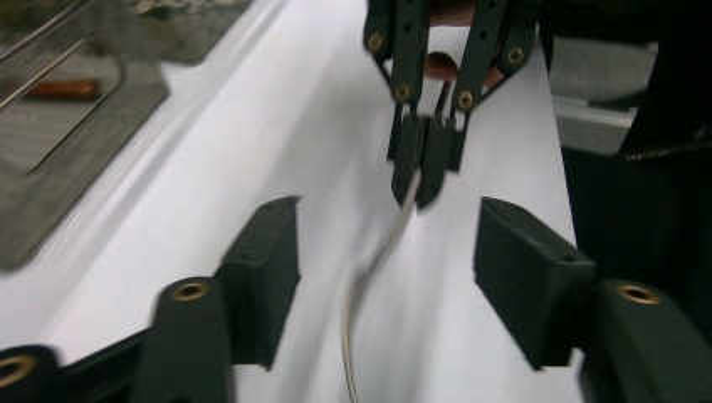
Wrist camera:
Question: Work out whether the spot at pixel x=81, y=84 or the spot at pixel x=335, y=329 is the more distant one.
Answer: The spot at pixel x=81, y=84 is further away.

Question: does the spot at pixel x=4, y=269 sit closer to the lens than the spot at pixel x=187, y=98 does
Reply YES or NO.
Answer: YES

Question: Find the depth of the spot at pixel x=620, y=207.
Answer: Looks like 31.4 cm.

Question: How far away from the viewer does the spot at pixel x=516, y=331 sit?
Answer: The spot at pixel x=516, y=331 sits about 8.0 cm away.

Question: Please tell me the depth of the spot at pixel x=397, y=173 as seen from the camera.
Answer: 15.3 cm or so.

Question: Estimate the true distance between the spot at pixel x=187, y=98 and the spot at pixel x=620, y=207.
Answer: My estimate is 36.2 cm.

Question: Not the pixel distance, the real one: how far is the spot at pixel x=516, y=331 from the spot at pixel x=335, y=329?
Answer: I get 9.8 cm.

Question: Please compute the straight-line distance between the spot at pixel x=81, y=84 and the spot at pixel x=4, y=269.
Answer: About 13.5 cm, straight-line.

